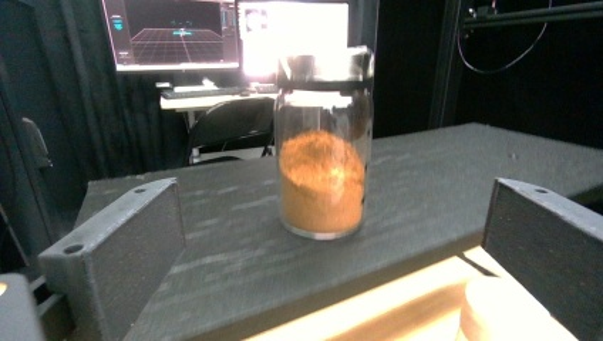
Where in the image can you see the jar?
[323,145]

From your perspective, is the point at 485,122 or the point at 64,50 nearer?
the point at 485,122

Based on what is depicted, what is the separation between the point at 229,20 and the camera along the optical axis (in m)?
1.82

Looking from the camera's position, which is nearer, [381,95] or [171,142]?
[381,95]

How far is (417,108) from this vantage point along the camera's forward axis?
1.34 m

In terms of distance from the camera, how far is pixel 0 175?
44.30 inches

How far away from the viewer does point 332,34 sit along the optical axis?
6.480ft

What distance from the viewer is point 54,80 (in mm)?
1648

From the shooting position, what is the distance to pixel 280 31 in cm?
190.6

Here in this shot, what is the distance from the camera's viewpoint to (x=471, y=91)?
4.206ft

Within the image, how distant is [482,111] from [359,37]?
1184 millimetres

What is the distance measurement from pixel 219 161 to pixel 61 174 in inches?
31.19

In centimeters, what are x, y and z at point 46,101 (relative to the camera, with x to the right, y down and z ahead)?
(-123.7, -33.7, 148.5)

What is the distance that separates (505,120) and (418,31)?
0.48m

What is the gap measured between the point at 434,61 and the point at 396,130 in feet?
1.06

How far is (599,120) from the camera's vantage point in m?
0.96

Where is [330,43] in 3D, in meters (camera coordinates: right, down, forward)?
(0.189, -0.825, 1.989)

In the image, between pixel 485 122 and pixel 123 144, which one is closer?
pixel 485 122
